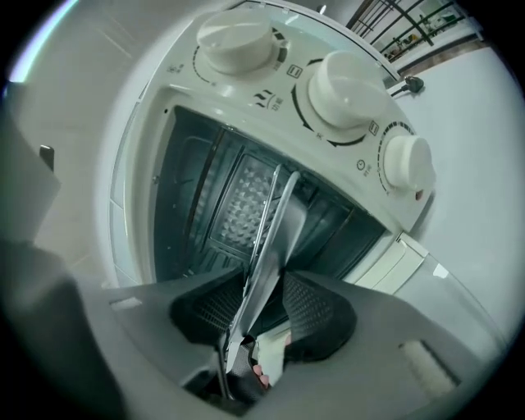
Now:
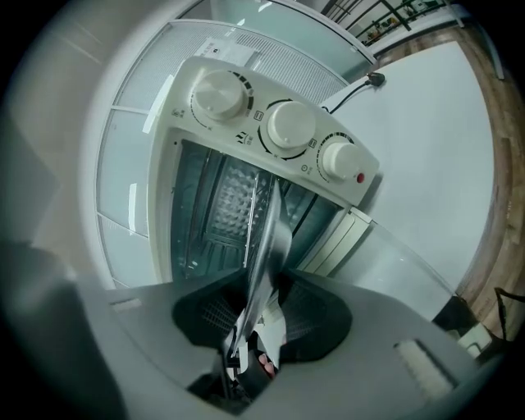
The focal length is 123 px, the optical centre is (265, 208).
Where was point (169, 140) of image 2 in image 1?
[158, 106]
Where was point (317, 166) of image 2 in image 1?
[377, 166]
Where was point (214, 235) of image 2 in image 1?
[219, 243]
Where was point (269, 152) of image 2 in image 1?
[308, 128]
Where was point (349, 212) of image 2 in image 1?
[398, 239]
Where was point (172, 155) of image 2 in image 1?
[159, 128]
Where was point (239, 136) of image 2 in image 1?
[260, 96]
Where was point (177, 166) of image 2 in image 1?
[165, 146]
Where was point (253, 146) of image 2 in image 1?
[282, 114]
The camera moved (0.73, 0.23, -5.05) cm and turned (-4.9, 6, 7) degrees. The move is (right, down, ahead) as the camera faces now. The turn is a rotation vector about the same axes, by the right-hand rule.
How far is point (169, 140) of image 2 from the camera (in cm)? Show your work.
In image 1: (158, 106)
Lens distortion: too large to triangulate
Depth: about 8.7 cm
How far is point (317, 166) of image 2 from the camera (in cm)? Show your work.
In image 1: (377, 166)
Lens distortion: too large to triangulate
Depth: about 11.2 cm
